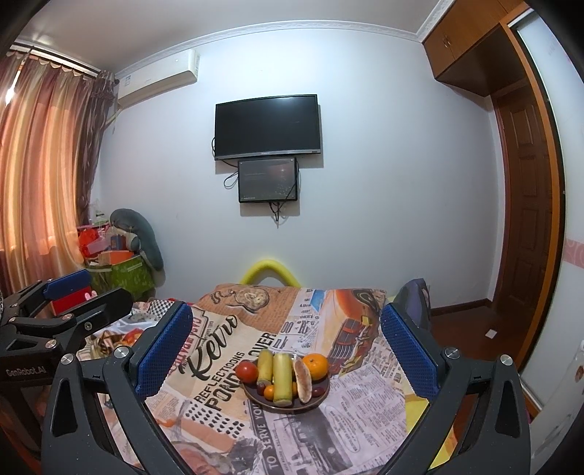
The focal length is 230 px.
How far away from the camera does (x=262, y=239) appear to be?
5.176 feet

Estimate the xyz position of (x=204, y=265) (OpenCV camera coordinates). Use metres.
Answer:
(-0.618, 0.180, 1.644)

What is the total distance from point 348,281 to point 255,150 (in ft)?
3.675

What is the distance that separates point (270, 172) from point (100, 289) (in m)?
1.535

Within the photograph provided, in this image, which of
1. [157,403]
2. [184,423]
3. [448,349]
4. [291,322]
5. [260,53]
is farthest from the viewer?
[260,53]

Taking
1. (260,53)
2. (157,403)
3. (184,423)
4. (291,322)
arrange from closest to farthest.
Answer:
(184,423) → (157,403) → (291,322) → (260,53)

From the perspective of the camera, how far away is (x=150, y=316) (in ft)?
2.684

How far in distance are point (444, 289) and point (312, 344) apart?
1.587 meters

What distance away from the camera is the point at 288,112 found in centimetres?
133.9

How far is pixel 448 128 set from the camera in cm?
129.4

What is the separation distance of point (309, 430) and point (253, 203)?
1405 millimetres

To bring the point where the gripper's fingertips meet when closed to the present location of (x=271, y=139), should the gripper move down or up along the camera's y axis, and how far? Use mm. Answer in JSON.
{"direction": "up", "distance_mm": 715}

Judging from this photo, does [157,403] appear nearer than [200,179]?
Yes

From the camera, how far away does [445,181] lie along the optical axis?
1378 mm

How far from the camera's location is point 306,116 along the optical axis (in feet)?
4.388

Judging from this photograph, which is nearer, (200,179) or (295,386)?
(295,386)

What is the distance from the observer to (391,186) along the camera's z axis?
4.698 feet

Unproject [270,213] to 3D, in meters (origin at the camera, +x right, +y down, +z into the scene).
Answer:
(-0.104, -0.192, 1.541)

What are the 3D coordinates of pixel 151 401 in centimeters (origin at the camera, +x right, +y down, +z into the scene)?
(-28.0, 33.3, 31.9)

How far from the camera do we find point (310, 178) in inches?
58.06

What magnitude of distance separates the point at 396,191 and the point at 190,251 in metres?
1.589

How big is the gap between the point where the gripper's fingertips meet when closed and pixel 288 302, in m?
0.704

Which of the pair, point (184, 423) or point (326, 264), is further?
point (326, 264)

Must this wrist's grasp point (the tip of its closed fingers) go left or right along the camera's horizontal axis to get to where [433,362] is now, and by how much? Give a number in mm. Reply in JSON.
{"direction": "right", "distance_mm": 59}

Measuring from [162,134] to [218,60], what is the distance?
2.561 ft

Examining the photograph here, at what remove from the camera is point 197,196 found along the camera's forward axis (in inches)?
61.44

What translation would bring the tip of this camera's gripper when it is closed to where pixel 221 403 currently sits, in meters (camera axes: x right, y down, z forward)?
(-0.132, 0.293, 0.230)
